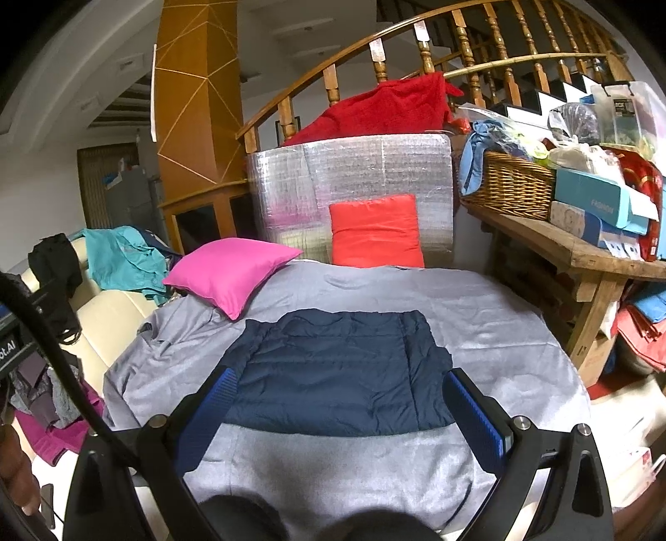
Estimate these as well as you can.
Can you measure the silver foil-covered panel located at (375, 167) to the orange-red cushion located at (375, 233)?
[a] 49.9 in
[b] 99.6 in
[c] 12.5 in
[d] 25.0 in
=> [c] 12.5 in
please estimate depth for the red cloth located at (383, 108)
[a] 52.8 in
[b] 36.0 in
[c] 77.4 in
=> [b] 36.0 in
What depth would a depth sensor at the camera report for the wicker basket located at (512, 187)?
[a] 12.3 in
[b] 24.6 in
[c] 3.1 in
[d] 6.2 in
=> [b] 24.6 in
Compute the depth of the silver foil-covered panel located at (375, 167) in camera coordinates.
[a] 21.1 in
[b] 41.2 in
=> [b] 41.2 in
Range to the orange-red cushion located at (375, 233)?
[a] 125.6 in
[b] 60.1 in
[c] 86.8 in
[d] 41.6 in
=> [d] 41.6 in
What's the distance from my viewpoint to the magenta pillow located at (229, 275)?
[a] 44.3 in
[b] 29.7 in
=> [b] 29.7 in
What distance separates the point at (324, 364) from the camera?
[a] 8.8 in
[b] 17.9 in
=> [b] 17.9 in
